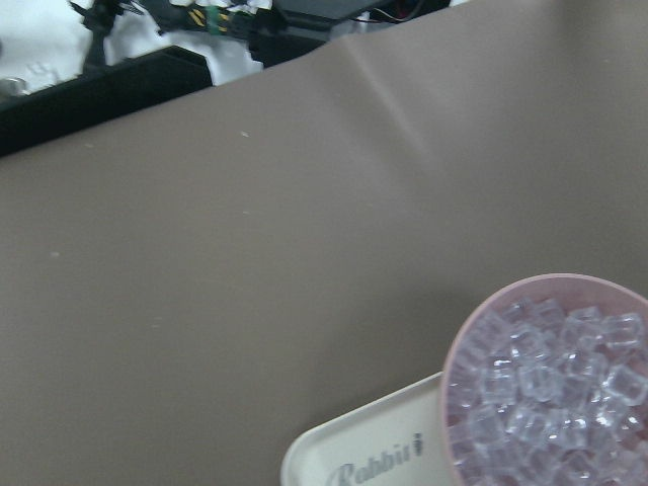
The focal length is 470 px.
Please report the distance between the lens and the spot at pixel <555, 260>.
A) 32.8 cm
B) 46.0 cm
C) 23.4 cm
B
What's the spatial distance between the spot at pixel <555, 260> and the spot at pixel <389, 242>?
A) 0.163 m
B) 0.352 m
A
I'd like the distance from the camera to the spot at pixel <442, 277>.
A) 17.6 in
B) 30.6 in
A
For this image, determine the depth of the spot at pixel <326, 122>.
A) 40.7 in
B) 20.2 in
B
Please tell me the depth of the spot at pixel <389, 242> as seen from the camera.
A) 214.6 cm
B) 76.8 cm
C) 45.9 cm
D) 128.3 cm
C
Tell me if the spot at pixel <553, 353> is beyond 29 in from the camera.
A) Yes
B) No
B
